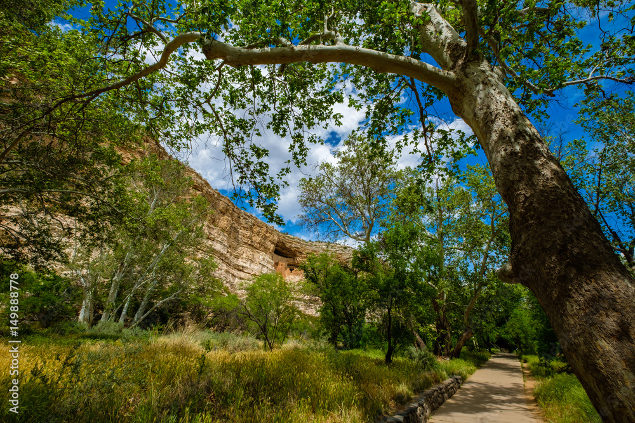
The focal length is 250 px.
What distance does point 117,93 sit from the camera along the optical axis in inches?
180

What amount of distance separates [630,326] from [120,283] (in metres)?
18.5

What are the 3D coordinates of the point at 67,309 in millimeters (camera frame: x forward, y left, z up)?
(10562, 10515, -4115)

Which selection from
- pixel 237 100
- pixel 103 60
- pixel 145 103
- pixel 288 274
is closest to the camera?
pixel 103 60

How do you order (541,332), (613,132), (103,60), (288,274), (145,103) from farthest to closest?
(288,274)
(541,332)
(613,132)
(145,103)
(103,60)

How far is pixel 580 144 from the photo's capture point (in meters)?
9.34

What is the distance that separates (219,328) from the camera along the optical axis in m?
15.5

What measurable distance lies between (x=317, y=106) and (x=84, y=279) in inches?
591

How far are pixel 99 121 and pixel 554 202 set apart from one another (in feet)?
27.7

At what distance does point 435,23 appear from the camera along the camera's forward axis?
3754 mm

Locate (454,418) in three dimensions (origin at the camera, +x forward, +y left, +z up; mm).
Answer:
(5375, -2944, -4447)

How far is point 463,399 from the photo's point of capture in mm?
7344

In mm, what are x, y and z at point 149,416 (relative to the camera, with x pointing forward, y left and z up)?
(2502, 1674, -2051)

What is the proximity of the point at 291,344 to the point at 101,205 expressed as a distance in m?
8.64

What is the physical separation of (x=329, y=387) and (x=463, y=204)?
13576 millimetres

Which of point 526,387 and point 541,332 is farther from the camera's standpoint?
point 541,332

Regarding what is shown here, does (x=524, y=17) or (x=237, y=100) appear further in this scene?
(x=237, y=100)

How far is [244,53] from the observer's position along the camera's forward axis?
121 inches

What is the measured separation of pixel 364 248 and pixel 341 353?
12.7 feet

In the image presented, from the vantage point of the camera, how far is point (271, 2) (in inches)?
153

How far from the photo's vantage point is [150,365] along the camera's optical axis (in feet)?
12.0

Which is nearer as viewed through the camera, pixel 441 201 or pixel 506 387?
pixel 506 387

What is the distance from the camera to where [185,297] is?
15852 millimetres
